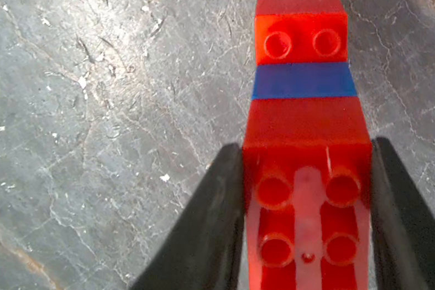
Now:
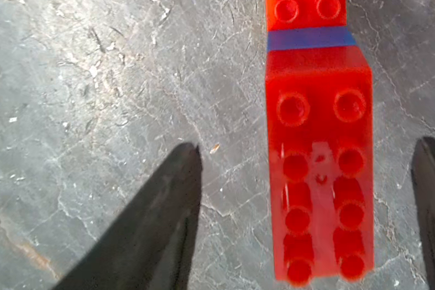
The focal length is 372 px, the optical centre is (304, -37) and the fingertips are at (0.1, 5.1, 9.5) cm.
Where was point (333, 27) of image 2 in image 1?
[331, 64]
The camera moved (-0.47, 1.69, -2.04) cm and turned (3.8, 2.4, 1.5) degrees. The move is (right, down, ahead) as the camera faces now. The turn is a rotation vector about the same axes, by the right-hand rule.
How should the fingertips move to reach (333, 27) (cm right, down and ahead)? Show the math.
In image 1: (331, 64)
Lens distortion: small
With the camera's turn undone = (331, 64) rotated by (-3.8, -2.4, -1.5) degrees = (319, 90)
Disparity in y = 90 - 27 = 63 px
Pixels from centre = 90 - (-37) = 127 px
Depth = (focal length * move down - pixels from centre * move ahead) / disparity = (372 * 1.69 - 127 * (-2.04)) / 63 = (628.68 - (-259.08)) / 63 = 887.76 / 63 = 14.1 cm
Right of the camera = (x - centre x) * depth / focal length = (333 - 304) * 14.1 / 372 = 1.1 cm
Down from the camera = (y - centre y) * depth / focal length = (27 - (-37)) * 14.1 / 372 = 2.4 cm
From the fingertips = (right, down, depth) - fingertips = (1.1, 2.4, 14.1) - (0.1, 5.1, 9.5) = (1.0, -2.7, 4.6) cm
Would the fingertips close on that exact spot? no
